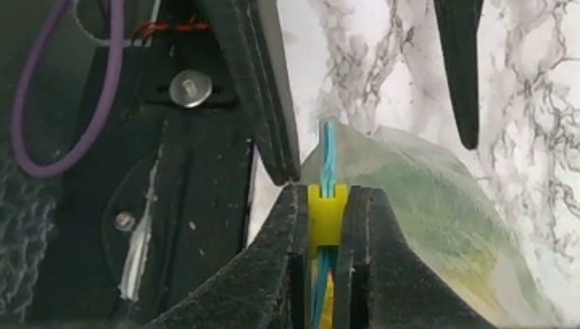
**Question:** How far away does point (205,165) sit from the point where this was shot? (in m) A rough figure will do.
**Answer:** 0.47 metres

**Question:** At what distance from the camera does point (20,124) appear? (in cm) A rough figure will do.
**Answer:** 50 centimetres

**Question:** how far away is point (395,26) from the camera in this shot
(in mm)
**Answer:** 498 millimetres

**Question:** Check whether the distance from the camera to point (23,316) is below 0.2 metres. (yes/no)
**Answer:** no

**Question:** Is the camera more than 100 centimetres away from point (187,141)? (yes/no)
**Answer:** no

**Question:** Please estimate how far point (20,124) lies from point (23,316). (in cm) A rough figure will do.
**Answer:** 13 centimetres

